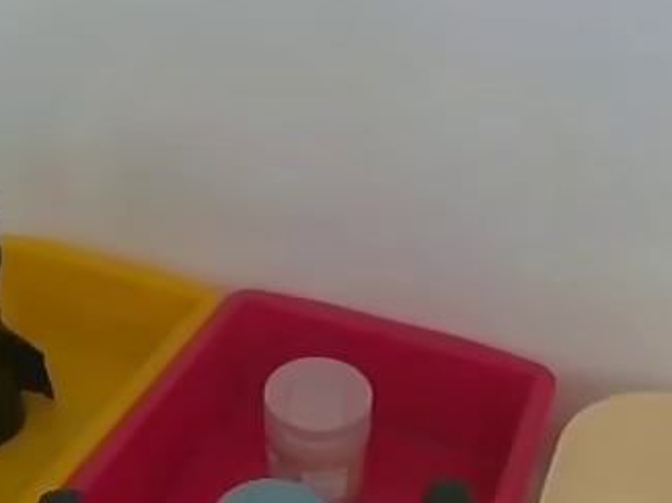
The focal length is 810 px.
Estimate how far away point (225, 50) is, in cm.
40.2
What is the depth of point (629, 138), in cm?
33.5
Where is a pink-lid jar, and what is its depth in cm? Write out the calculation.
Position in the image: (319, 397)
Edges: (268, 440), (366, 440)
Size in the image = 366 - 268 = 98 px
Actual size ≈ 4.5 cm
Depth = focal length × actual size / size in the image = 810 × 4.5 / 98 = 37.2 cm
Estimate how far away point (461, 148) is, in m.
0.37
